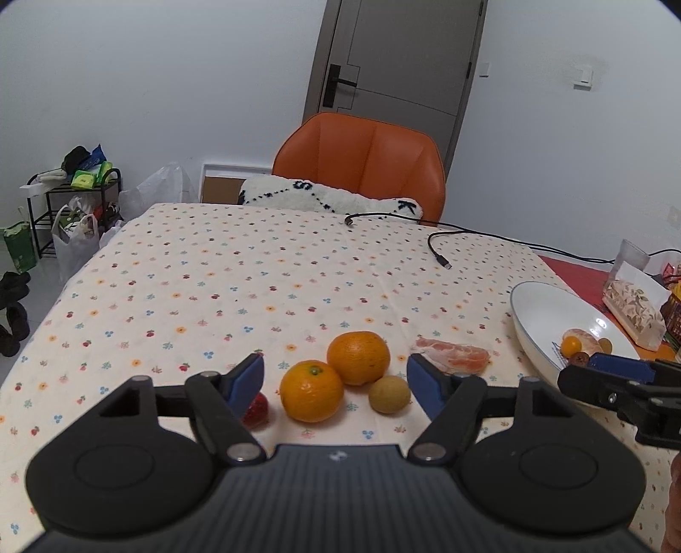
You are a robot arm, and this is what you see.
Prompt: Quick one: depth of the table near (255, 272) in centimeters? No need to be exact.
Response: 32

Prompt: Which lies at the greater depth: the small brown fruit near (389, 394) or the spot at pixel (458, 63)?
Response: spot at pixel (458, 63)

Prompt: the depth at the spot at pixel (592, 322) in centimeters? No need to be exact.
Response: 32

Prompt: For the peeled citrus segment near (453, 360) and the spot at pixel (509, 194), which is farther from the camera?
Response: spot at pixel (509, 194)

Prompt: Determine whether the spot at pixel (557, 313) is positioned farther from the camera than the spot at pixel (325, 101).
Response: No

Prompt: Can you tell how far the spot at pixel (224, 71) is from the camera in centimeters? No need to be exact.
Response: 126

Prompt: From this vantage point, how far off is the spot at pixel (475, 253) in centimeters? No need to be exact.
Response: 49

Prompt: what's the real distance the small brown fruit near (389, 394) to the peeled citrus segment near (453, 360)
In centimeters, please. No need to be exact.
Response: 7

